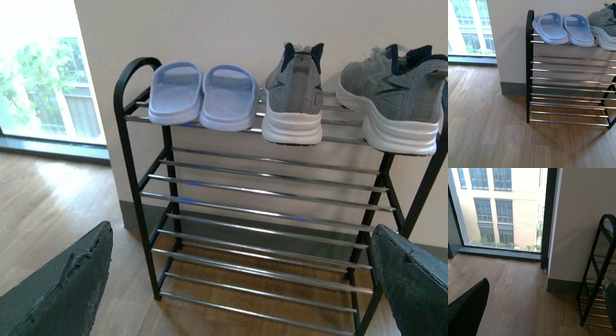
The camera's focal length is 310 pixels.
**How far forward is the grey sneaker near (294, 100), measured from the fingertips along where the gripper points?**
13.2 inches

**In this picture, the grey sneaker near (294, 100) is left of the gripper or right?**
right

